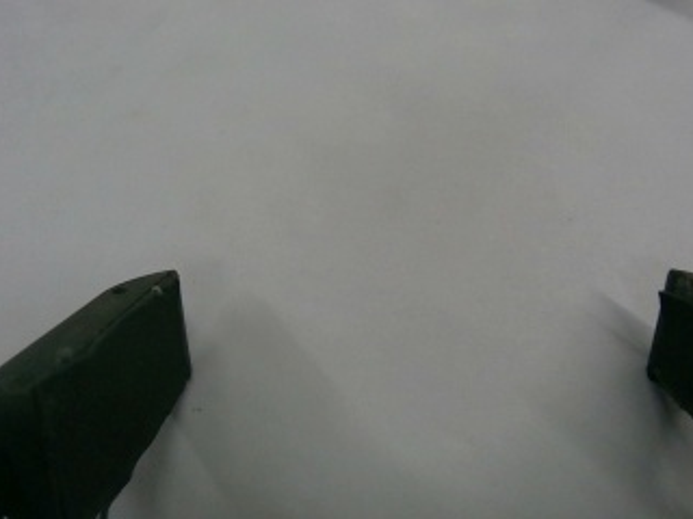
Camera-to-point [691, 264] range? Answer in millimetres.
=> 101
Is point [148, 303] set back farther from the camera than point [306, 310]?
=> no
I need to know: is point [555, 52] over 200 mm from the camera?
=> no
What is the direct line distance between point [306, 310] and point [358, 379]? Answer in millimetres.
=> 19
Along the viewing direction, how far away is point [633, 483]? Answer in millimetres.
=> 83
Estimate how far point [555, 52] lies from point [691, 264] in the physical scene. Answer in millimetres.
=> 70
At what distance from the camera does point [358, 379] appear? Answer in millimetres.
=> 95
